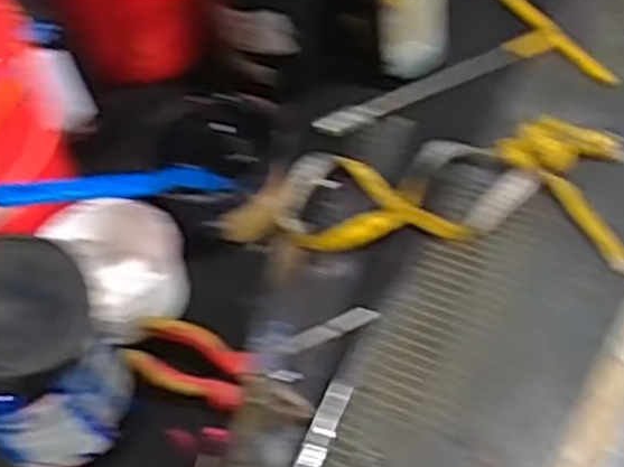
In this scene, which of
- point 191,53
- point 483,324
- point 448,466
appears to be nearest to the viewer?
point 448,466

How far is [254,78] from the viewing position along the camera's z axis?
34.65 inches

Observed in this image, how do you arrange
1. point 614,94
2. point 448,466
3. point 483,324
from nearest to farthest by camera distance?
point 448,466, point 483,324, point 614,94

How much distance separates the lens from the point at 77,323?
1.894 ft

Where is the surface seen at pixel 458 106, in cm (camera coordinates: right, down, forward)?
(15.0, -12.9, 85.6)

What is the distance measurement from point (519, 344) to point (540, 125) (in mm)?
219

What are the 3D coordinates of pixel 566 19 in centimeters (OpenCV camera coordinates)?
(27.4, -23.1, 89.8)

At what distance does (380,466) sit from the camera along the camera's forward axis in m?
0.639

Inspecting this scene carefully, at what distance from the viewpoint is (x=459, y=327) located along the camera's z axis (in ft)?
2.302

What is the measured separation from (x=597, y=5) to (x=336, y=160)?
335 mm

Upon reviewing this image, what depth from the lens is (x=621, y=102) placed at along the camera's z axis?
0.821 m

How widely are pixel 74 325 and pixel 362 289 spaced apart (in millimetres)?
257

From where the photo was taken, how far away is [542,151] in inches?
30.33

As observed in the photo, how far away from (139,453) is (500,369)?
29.0 cm

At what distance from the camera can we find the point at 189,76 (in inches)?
36.65

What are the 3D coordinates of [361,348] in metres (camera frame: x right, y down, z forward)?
(0.041, 0.095, 0.701)

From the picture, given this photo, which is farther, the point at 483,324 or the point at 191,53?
the point at 191,53

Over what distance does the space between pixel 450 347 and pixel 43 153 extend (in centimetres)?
37.5

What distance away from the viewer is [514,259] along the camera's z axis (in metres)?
0.732

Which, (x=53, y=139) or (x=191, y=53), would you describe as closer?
(x=53, y=139)

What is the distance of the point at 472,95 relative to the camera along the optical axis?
86.1cm

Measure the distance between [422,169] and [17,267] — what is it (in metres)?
0.376
